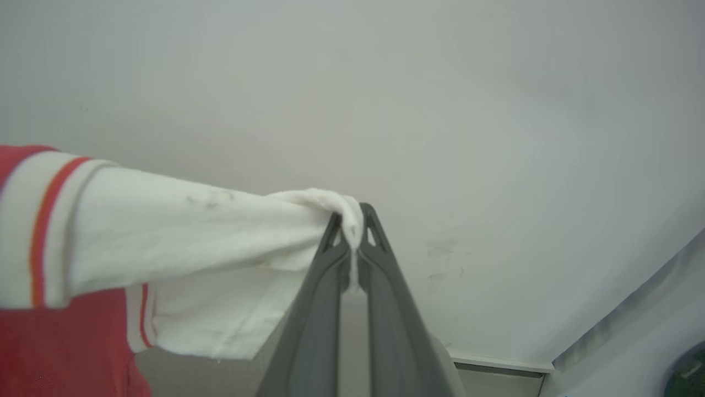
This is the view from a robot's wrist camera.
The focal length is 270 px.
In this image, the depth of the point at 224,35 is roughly 39.6 cm.
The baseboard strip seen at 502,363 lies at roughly 77.5 cm from the camera.
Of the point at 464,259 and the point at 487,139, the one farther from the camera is the point at 464,259.
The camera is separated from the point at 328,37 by 39.6 cm.
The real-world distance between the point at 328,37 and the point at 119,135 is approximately 41.2 cm.
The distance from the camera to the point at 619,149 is 46.3 cm.
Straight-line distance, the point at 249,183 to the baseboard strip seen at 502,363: 86.7 cm.
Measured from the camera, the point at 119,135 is 47.1 cm away.
